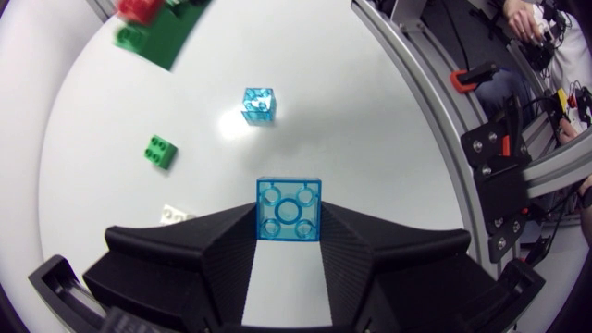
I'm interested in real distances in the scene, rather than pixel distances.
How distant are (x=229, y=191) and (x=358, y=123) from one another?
0.522 feet

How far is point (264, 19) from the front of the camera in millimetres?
294

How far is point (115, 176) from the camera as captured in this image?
230 mm

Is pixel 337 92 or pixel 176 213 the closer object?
pixel 176 213

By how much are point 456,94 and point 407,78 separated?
2.81 inches

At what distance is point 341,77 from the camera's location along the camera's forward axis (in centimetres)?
24.6

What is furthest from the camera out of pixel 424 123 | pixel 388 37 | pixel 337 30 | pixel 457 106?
pixel 337 30

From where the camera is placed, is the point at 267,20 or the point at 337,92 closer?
the point at 337,92

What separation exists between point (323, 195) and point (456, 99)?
197 millimetres

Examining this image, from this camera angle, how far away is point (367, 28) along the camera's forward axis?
10.82 inches

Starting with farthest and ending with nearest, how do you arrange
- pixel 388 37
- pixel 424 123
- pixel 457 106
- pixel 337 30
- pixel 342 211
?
pixel 337 30 → pixel 388 37 → pixel 424 123 → pixel 457 106 → pixel 342 211

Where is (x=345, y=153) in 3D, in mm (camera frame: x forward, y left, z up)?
(216, -63, -3)

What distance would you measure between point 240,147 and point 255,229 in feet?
0.466

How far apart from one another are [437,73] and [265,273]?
0.301m

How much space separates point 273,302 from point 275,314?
0.014m

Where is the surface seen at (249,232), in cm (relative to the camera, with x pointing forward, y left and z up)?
(8.3, 1.6, -3.5)

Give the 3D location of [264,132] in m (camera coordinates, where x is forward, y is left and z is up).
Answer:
(0.230, 0.024, 0.020)

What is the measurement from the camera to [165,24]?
0.091 m

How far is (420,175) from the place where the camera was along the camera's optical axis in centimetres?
20.0

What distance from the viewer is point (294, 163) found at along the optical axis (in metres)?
0.217

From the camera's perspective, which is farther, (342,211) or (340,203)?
(340,203)

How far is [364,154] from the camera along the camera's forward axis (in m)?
0.214

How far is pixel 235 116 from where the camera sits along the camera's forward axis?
0.240 metres
